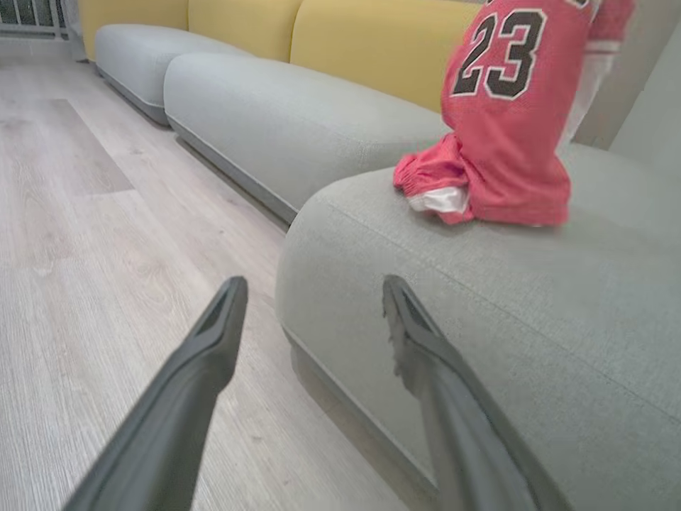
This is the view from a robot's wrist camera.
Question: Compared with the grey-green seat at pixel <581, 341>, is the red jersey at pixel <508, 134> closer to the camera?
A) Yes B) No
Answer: B)

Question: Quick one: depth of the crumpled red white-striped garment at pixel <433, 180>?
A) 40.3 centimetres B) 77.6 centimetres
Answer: A)

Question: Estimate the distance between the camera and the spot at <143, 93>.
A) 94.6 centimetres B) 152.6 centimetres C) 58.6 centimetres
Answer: B)

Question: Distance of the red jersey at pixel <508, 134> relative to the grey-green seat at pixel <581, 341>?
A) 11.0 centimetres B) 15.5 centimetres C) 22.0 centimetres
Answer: C)

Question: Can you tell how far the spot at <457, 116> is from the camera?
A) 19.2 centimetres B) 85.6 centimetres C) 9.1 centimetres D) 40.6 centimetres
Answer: D)

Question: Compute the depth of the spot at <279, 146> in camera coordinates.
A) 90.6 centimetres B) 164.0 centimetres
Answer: A)

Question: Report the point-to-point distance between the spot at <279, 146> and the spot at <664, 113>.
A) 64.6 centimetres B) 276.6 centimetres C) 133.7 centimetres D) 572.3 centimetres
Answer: C)

